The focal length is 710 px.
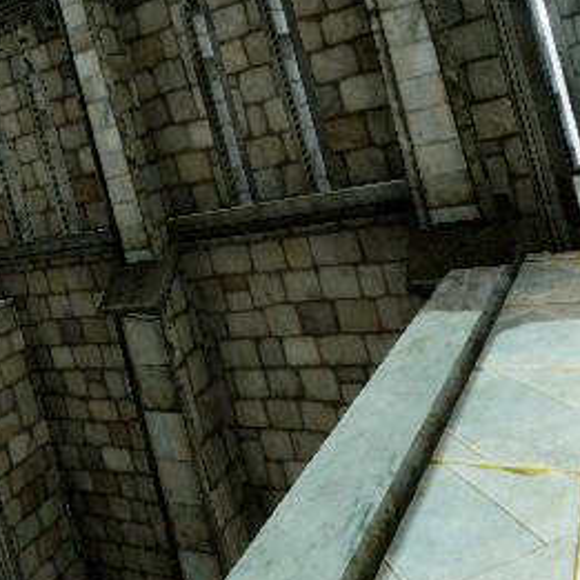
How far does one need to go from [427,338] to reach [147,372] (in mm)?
4321

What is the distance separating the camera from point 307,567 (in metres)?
3.22

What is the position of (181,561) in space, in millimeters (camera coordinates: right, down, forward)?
(-1383, 3111, 9277)

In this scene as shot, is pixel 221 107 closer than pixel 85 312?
Yes

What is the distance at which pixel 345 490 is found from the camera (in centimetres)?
370

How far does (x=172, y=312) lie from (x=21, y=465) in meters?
3.77

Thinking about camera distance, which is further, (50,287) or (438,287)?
(50,287)

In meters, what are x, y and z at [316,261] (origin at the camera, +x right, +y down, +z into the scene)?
(0.25, -0.36, 7.96)

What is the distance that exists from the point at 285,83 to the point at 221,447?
446 centimetres

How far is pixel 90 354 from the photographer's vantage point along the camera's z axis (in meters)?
9.92

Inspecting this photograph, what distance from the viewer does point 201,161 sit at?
26.8 ft

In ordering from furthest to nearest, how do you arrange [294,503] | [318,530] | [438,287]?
[438,287] → [294,503] → [318,530]

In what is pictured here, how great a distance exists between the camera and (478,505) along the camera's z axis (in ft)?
11.7

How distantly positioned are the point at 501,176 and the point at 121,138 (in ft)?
13.4

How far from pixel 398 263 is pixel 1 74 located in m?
5.84

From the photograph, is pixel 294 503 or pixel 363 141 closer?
pixel 294 503

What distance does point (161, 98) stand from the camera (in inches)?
319

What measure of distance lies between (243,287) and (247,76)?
2.45m

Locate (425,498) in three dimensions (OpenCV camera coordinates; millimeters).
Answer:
(570, 892, 3688)

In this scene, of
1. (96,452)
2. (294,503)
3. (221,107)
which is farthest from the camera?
(96,452)

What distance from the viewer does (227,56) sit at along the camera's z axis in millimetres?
7560

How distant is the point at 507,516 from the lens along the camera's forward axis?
11.4 ft

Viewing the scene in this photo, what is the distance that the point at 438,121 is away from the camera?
21.5 feet
